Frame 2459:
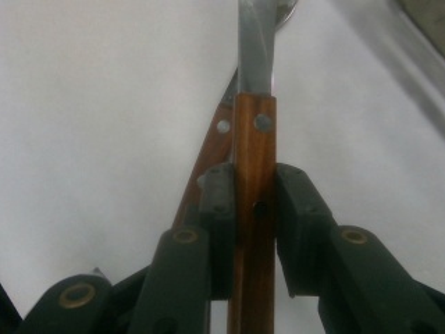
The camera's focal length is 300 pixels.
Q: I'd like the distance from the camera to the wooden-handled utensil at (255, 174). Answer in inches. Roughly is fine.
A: approx. 3 inches
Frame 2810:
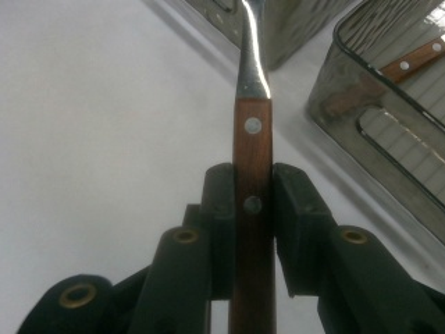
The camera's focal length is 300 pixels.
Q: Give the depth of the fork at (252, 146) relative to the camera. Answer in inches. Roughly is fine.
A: approx. 3 inches
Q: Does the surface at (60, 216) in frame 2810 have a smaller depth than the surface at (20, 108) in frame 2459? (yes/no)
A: no
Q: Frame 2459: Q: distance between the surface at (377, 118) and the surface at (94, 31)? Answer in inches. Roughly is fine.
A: approx. 6 inches
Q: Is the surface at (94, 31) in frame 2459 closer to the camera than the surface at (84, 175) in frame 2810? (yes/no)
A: yes
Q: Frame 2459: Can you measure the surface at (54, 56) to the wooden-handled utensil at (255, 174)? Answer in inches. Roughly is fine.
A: approx. 6 inches
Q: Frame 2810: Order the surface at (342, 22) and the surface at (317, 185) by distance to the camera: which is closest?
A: the surface at (342, 22)
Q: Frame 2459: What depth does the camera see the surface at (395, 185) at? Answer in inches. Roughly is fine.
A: approx. 6 inches
